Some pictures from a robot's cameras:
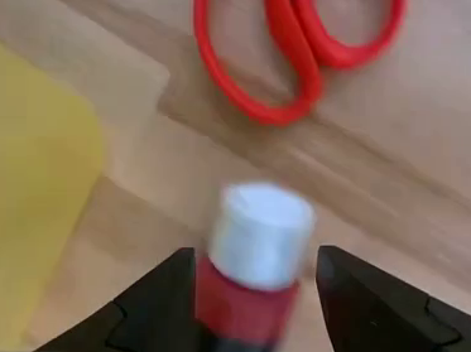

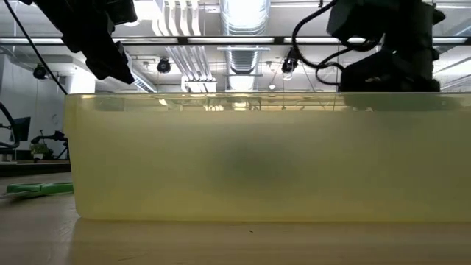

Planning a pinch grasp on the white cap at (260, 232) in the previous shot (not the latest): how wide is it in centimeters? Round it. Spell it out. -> three centimetres
